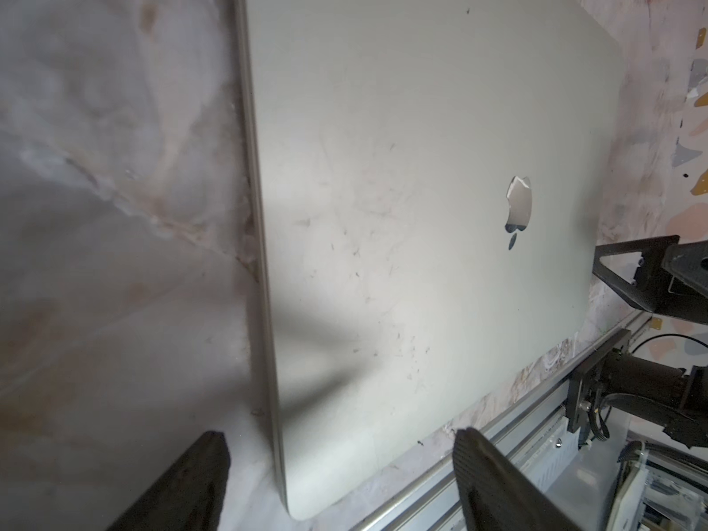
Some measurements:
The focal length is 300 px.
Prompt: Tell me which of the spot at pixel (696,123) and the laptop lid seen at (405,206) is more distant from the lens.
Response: The spot at pixel (696,123) is further away.

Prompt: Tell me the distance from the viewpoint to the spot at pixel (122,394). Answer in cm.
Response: Looks like 7.6 centimeters.

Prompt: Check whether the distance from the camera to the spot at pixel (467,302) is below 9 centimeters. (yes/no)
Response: no

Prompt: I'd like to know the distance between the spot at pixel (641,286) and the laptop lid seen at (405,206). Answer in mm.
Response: Straight line: 293 millimeters.

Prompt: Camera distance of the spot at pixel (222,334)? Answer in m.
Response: Maybe 0.091 meters.

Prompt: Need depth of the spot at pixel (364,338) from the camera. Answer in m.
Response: Close to 0.120 meters.

